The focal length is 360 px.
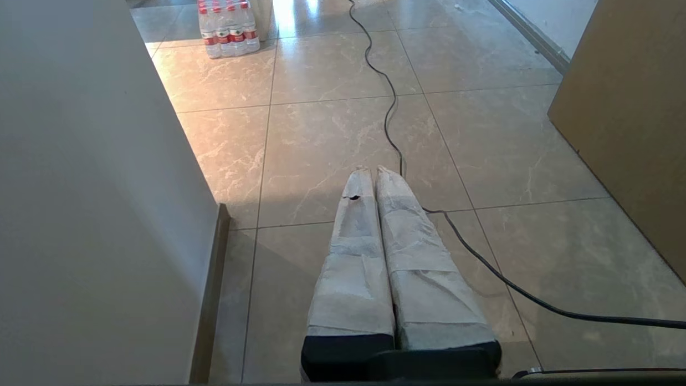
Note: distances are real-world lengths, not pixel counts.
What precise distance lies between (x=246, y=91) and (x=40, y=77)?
1.141 meters

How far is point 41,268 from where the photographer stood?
361 mm

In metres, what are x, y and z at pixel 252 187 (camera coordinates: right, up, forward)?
(-0.276, 0.015, 1.103)

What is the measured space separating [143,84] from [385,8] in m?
1.791

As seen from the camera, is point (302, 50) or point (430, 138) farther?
point (302, 50)

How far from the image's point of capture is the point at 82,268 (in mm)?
419

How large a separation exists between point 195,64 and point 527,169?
1478 millimetres

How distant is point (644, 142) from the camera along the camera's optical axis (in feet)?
2.937

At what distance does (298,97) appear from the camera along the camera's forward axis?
1449 mm

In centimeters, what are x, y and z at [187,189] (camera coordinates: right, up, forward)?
(-33.0, 0.6, 75.8)

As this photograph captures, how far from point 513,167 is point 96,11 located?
1.090m

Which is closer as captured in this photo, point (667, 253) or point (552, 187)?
point (667, 253)

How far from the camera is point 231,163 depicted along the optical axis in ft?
3.889

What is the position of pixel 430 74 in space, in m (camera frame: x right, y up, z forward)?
(0.371, 0.501, 1.537)

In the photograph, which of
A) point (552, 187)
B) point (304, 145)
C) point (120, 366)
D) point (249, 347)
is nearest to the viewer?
point (120, 366)

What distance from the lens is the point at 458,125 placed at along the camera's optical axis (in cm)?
128.7

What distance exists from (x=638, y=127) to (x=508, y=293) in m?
0.545

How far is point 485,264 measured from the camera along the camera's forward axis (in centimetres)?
88.8

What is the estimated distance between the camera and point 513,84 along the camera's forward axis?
57.60 inches

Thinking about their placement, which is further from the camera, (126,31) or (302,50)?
(302,50)

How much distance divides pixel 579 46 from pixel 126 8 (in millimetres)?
1194

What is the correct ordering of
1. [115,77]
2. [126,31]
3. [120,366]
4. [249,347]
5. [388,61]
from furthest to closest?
[388,61]
[249,347]
[126,31]
[115,77]
[120,366]

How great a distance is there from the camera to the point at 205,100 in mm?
1461
